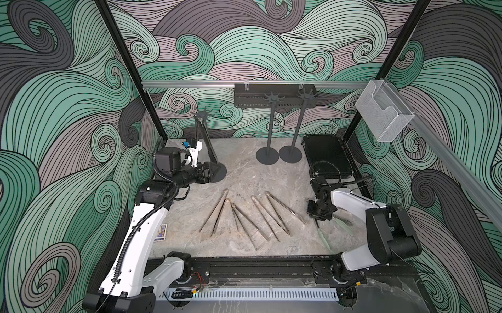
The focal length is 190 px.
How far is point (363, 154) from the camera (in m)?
1.102
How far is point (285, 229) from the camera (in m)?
0.863
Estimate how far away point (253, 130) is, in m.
1.231
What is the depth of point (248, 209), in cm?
93.3
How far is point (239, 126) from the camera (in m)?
1.206
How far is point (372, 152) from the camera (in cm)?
103.1
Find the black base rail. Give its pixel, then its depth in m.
(327, 269), 0.750 m
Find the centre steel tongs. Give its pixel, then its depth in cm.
(241, 219), 89.7 cm
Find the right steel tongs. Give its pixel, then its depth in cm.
(255, 204), 94.1 cm
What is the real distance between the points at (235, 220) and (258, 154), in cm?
43.3
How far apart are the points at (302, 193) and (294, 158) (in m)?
0.235
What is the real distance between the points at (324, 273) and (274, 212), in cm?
30.4
